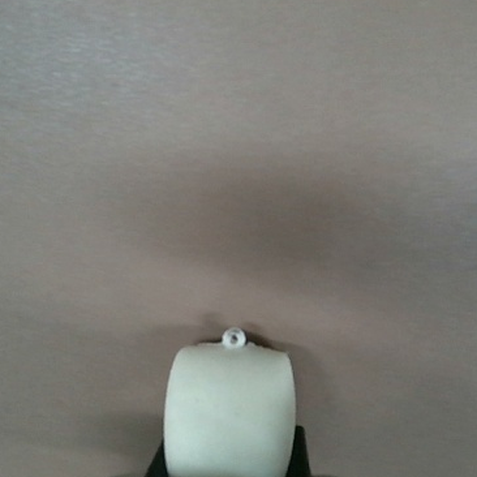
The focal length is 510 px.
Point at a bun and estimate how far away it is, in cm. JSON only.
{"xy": [230, 447], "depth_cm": 12.8}
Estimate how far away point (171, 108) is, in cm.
13.6
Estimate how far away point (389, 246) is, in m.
0.148
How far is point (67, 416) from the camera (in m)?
0.161
